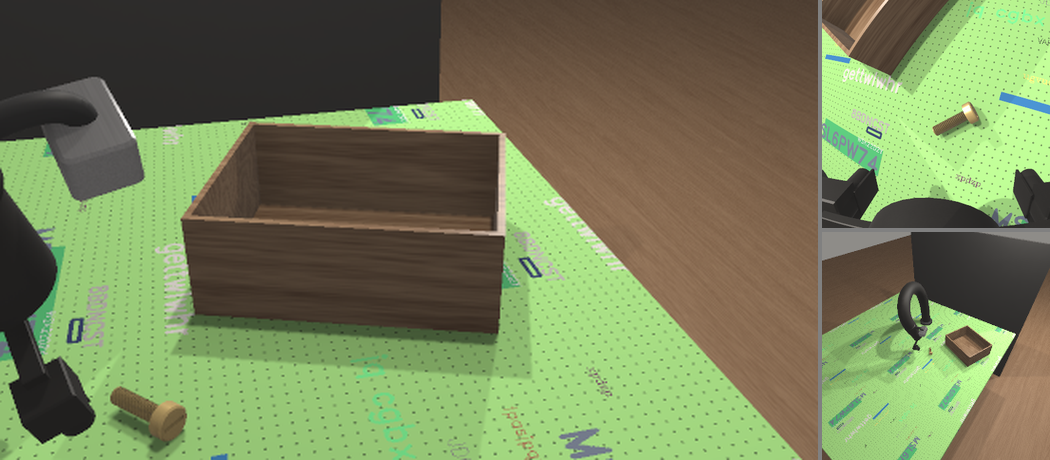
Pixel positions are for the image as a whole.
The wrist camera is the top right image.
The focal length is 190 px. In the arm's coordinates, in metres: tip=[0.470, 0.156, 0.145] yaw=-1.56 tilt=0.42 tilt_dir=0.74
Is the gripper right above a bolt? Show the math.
Bolt: at (957, 119)
Where the gripper would land: (973, 161)
Gap right in the picture ≈ -0.012 m
Gap up in the picture ≈ 0.047 m
Picture right, in the arm's axes = (cos(yaw), sin(yaw)) = (cos(-1.56), sin(-1.56)) = (0.011, -1.000)
Picture up, in the arm's axes = (-sin(yaw), cos(yaw)) = (1.000, 0.011)
Move = gap right · picture right + gap up · picture up = -0.012 · (0.011, -1.000) + 0.047 · (1.000, 0.011) = (0.047, 0.013) m
Target = tip + move = (0.470, 0.156) + (0.047, 0.013) = (0.517, 0.169) m
Length of the move = √(0.047² + 0.013²) = 0.049 m
Lined up (within 0.02 m)? 0.049 ≥ 0.02, so no
